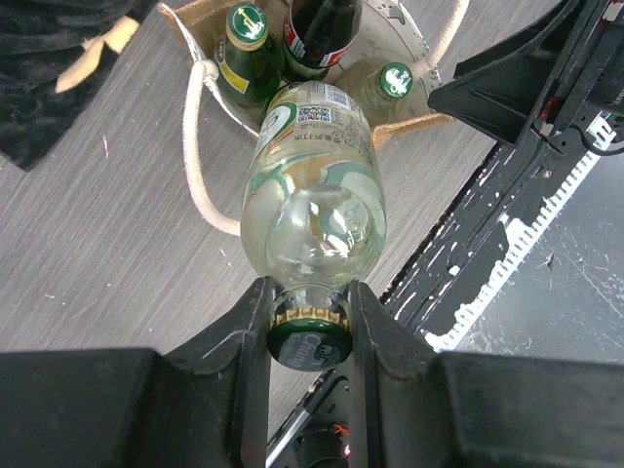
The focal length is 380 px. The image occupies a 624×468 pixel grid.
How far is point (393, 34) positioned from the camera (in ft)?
1.06

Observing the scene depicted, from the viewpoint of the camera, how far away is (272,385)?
0.51 meters

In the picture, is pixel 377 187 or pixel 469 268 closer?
pixel 377 187

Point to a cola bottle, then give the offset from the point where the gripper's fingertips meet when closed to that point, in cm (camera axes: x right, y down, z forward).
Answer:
(318, 29), offset (0.7, -16.8, 12.8)

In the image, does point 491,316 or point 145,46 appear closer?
point 145,46

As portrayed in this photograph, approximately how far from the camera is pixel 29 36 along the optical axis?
0.34 meters

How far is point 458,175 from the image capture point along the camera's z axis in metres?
0.49

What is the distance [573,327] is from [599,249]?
4.74 inches

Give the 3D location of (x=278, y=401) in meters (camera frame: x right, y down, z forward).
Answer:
(-0.046, 0.223, 0.515)

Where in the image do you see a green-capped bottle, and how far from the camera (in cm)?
[395,80], 29.0 cm

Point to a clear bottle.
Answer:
[312,185]

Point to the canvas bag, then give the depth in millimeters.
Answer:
(414, 123), 319 millimeters

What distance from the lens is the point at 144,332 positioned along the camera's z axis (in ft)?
1.54

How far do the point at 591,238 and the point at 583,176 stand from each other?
0.09m

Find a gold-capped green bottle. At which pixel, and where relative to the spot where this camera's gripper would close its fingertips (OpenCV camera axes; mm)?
(249, 48), offset (-41, -146, 112)

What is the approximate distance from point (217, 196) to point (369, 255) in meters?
0.33

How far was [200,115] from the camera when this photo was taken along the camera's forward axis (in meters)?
0.43

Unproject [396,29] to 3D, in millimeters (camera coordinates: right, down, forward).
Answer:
(70, -172, 316)

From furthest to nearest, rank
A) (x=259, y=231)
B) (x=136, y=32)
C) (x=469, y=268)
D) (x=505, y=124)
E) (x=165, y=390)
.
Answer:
(x=469, y=268) > (x=136, y=32) > (x=505, y=124) > (x=259, y=231) > (x=165, y=390)

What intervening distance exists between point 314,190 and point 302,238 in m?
0.02

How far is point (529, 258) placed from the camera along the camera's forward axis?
52.8 centimetres

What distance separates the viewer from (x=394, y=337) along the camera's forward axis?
0.08 metres
